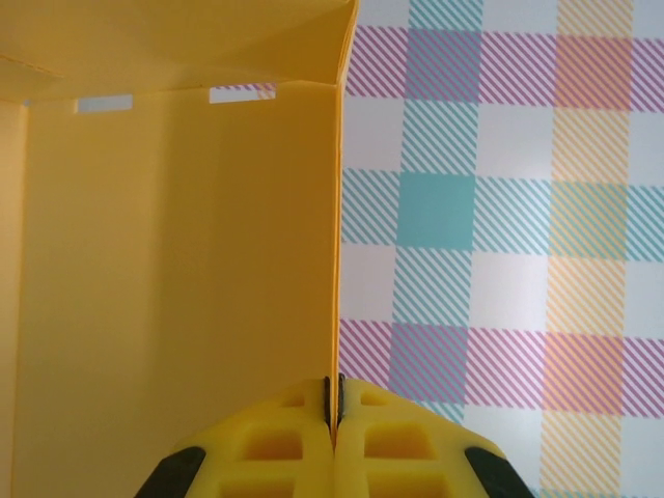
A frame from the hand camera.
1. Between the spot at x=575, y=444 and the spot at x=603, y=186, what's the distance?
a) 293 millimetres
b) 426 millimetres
a)
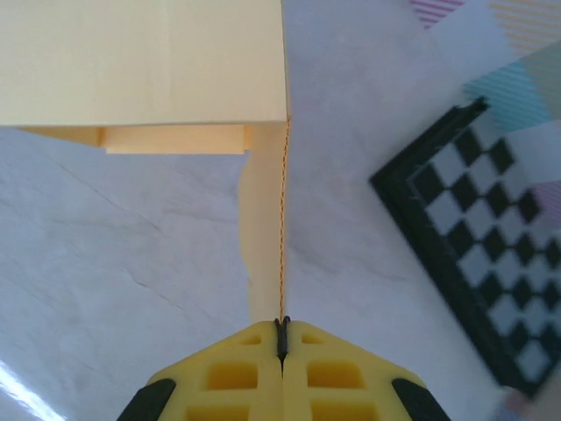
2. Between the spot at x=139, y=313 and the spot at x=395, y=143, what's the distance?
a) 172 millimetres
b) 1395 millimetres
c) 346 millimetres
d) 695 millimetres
c)
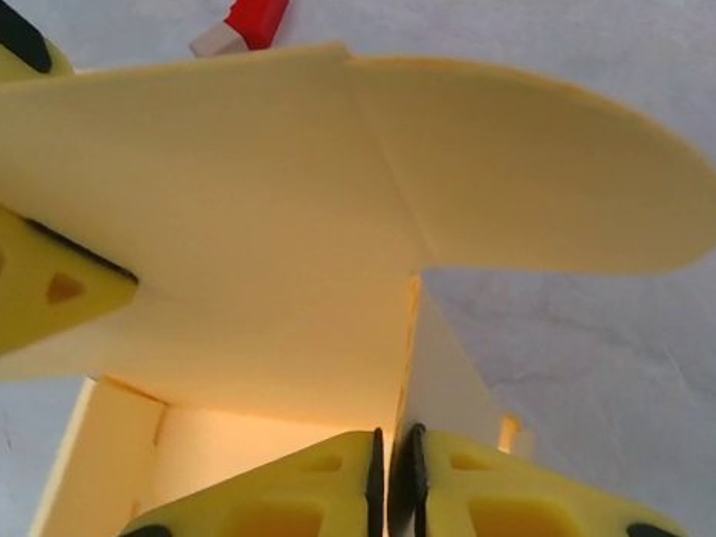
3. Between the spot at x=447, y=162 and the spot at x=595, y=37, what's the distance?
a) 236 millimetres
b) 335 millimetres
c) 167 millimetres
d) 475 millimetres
b)
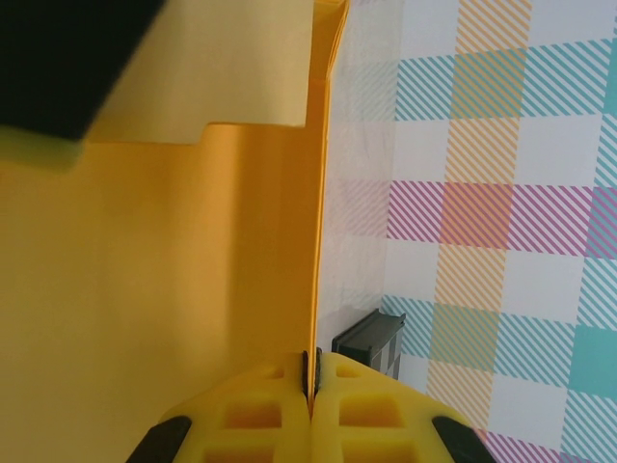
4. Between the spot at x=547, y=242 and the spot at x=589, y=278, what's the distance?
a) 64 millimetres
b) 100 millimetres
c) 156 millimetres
a)
